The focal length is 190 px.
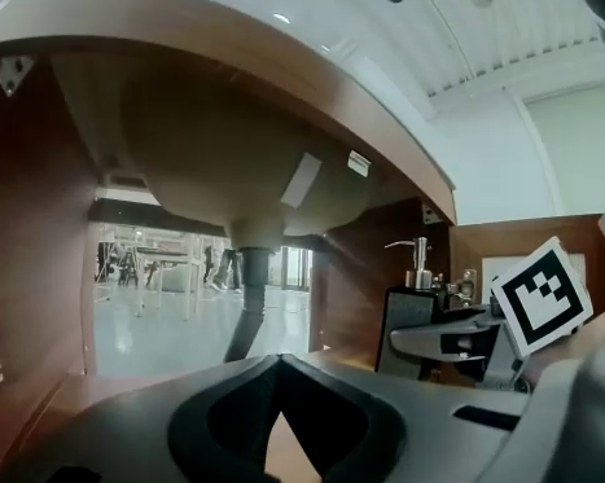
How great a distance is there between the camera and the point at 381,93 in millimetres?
2868

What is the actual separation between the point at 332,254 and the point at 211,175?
417 mm

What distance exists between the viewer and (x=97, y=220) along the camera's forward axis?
26.1 cm

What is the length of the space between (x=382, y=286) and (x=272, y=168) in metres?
0.369

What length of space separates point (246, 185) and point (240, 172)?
17mm

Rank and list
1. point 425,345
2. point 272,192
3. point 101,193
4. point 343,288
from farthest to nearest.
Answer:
point 343,288
point 101,193
point 272,192
point 425,345

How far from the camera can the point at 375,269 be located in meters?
0.458

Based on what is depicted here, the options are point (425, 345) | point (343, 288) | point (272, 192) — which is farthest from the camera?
point (343, 288)

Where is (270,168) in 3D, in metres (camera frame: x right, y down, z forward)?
(-0.033, -0.077, 0.199)

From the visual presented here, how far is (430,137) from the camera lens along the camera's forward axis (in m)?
2.260

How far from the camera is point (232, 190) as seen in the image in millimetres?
212

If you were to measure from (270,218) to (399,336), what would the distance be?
0.666 feet

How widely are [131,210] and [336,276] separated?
1.709ft

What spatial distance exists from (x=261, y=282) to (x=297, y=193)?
0.130 meters

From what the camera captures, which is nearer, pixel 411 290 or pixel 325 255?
pixel 411 290

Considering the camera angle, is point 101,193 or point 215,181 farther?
point 101,193

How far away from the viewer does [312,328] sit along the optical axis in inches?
22.48

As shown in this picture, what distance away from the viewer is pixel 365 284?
471 millimetres

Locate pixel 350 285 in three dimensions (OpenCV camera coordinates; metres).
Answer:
(0.126, 0.113, 0.501)

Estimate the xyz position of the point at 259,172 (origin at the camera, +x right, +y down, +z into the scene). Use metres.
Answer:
(-0.044, -0.073, 0.200)

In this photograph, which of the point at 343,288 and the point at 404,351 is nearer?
the point at 404,351

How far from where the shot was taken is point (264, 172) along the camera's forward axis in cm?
20.2

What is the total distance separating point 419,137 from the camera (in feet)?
7.826
